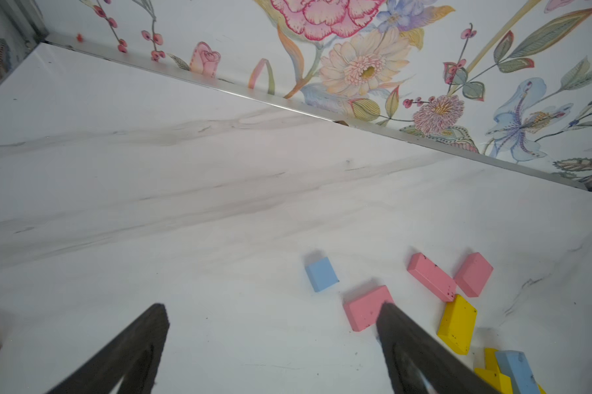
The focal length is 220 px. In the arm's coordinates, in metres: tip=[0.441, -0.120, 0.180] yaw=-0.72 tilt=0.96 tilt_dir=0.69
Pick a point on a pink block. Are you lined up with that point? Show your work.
Pink block: at (362, 309)
Where the gripper would land, going straight down: (238, 315)
Error right in the image ≈ 0.143 m
Error up in the image ≈ 0.005 m
Image right, in the arm's axes = (cos(yaw), sin(yaw)) = (cos(-0.72), sin(-0.72)) = (0.752, -0.659)
Image up, in the arm's axes = (-sin(yaw), cos(yaw)) = (0.659, 0.752)
Move = error right * image right + error up * image up = 0.143 * (0.752, -0.659) + 0.005 * (0.659, 0.752) = (0.111, -0.090) m
Target = tip + move = (0.441, -0.120) + (0.111, -0.090) = (0.552, -0.210) m
Distance to move = sqrt(0.111^2 + (-0.090)^2) = 0.143 m
Lined up (within 0.02 m)? 0.143 >= 0.02, so no
